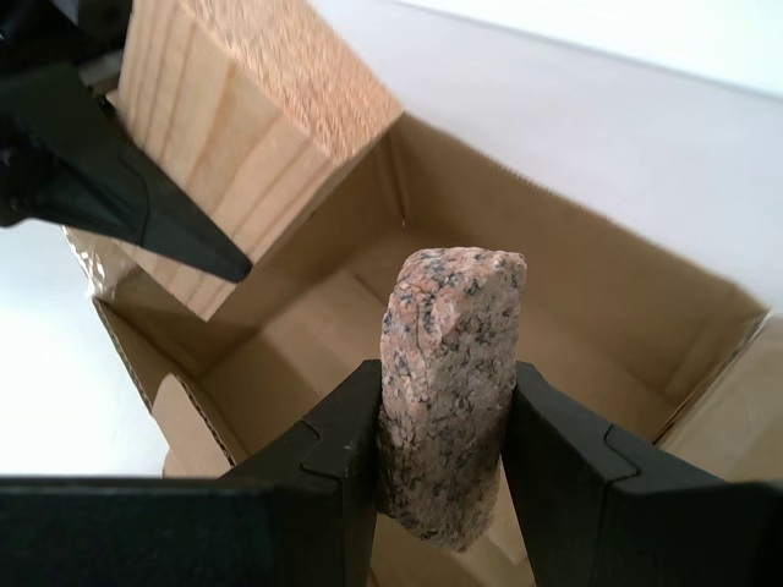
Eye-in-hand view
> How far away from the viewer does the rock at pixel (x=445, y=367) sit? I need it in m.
Approximately 0.08 m
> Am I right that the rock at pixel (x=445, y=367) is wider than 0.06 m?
No
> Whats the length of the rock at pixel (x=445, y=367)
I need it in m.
Approximately 0.06 m
